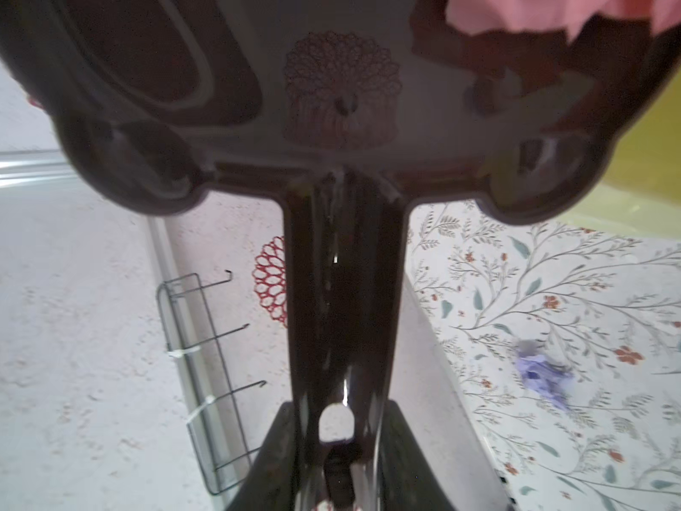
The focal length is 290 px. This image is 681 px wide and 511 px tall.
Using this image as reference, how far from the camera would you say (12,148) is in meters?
0.36

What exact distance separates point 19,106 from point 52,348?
26.6 centimetres

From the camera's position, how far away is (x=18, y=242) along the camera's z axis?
0.36m

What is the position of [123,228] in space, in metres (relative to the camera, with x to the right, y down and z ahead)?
(-0.318, -0.038, 0.417)

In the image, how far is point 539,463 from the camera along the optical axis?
0.39 m

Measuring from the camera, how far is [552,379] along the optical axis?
33.6cm

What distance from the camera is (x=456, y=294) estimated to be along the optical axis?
44.5 cm

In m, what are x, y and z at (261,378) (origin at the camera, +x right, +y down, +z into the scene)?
(-0.117, 0.169, 0.422)

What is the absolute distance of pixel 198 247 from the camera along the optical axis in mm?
455

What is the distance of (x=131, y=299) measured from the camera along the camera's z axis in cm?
38.8

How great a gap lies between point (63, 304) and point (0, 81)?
0.780ft

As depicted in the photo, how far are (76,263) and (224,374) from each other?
239 mm

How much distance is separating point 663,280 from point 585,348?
0.10m

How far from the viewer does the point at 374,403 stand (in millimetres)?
79

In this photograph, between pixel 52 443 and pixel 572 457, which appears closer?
pixel 52 443

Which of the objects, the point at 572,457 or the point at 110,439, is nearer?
the point at 110,439

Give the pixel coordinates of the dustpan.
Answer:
[338,111]

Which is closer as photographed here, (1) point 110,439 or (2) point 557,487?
(1) point 110,439
